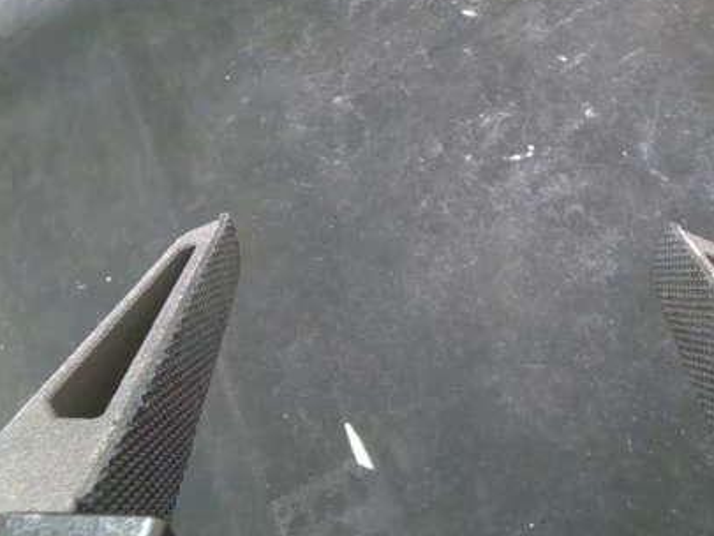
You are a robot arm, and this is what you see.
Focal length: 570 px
What's the z-distance of the point at [96, 129] from the camera? -> 38.0 centimetres from the camera.
If you stretched a string from the point at [110, 494] straight to the point at [126, 205], how long would it be? -> Somewhere around 28.4 centimetres.
Does the point at [203, 14] fall at a range of less than 20 centimetres from the camera? Answer yes or no. -> no
